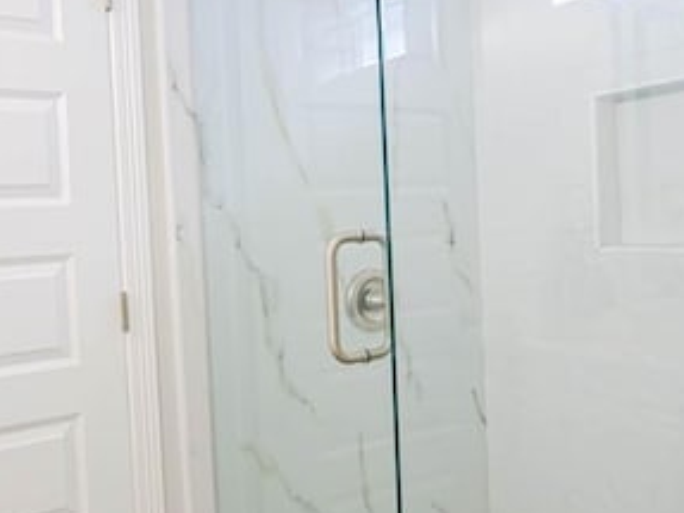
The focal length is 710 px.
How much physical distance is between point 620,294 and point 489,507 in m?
0.75

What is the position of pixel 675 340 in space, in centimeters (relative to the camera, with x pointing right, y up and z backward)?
(78, -20, -174)

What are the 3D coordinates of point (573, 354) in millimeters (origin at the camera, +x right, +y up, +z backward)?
(616, -263, -1962)

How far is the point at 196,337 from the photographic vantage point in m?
1.81

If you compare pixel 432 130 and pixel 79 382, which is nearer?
pixel 79 382

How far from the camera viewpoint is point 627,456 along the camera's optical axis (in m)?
1.85

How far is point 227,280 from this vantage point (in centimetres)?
184

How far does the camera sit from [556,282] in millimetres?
1991

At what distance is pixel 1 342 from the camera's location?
1545mm

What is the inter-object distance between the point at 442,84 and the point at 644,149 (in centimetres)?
55

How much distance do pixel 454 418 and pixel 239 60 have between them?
1143mm

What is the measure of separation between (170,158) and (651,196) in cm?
119

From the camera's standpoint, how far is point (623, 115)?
72.1 inches

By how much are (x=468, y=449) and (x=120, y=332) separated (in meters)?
1.04

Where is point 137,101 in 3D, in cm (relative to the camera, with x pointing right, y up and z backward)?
(-50, 38, -171)

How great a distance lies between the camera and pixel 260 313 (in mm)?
1812

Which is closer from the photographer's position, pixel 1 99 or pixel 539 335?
pixel 1 99

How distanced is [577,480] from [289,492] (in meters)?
0.79

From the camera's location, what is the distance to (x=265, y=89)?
1756 millimetres

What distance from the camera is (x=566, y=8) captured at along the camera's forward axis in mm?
1905
